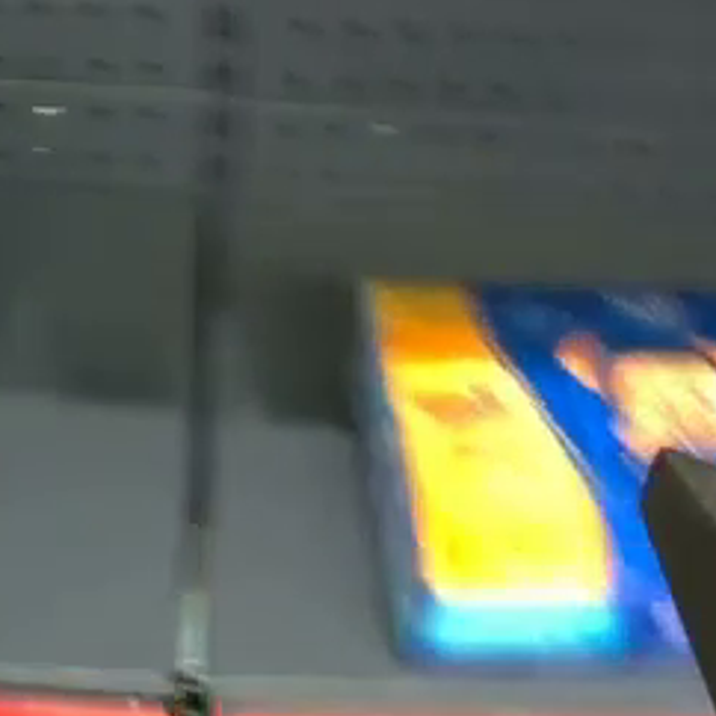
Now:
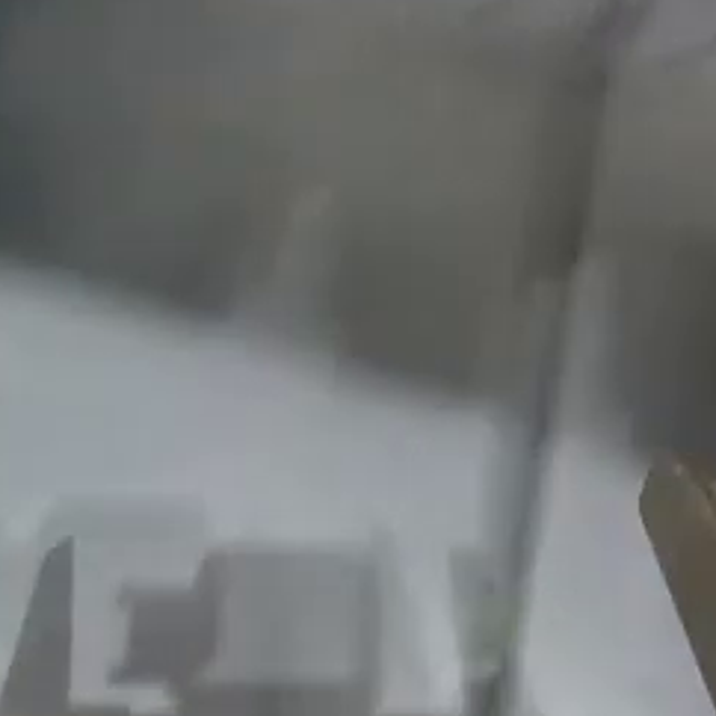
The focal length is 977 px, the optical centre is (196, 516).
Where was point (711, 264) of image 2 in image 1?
[310, 301]
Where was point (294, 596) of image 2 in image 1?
[46, 538]
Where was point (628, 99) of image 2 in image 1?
[243, 214]
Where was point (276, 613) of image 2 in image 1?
[34, 550]
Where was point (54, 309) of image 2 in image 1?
out of view
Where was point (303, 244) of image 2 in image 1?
[28, 328]
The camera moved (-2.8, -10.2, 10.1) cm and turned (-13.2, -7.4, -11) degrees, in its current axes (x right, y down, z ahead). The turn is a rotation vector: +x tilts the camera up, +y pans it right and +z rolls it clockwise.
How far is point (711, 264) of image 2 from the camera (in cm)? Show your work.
In image 1: (310, 301)
Lens distortion: small
Corrected for the turn = (310, 301) rotated by (13.2, 7.4, 11) degrees = (522, 82)
Parallax in x = 522 - 711 = -189 px
Pixels from centre = 522 - 196 = 326 px
Depth = (focal length * move right - pixels from centre * move ahead) / parallax = (977 * (-2.8) - 326 * 10.1) / (-189) = (-2735.6 - 3292.6) / (-189) = -6028.2 / (-189) = 31.9 cm
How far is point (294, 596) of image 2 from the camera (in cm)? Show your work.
In image 1: (46, 538)
Lens distortion: small
Corrected for the turn = (46, 538) rotated by (13.2, 7.4, 11) degrees = (191, 295)
Parallax in y = 295 - 596 = -301 px
Pixels from centre = 295 - 516 = -221 px
Depth = (focal length * move down - pixels from centre * move ahead) / parallax = (977 * (-10.2) - (-221) * 10.1) / (-301) = (-9965.4 - (-2232.1)) / (-301) = -7733.3 / (-301) = 25.7 cm
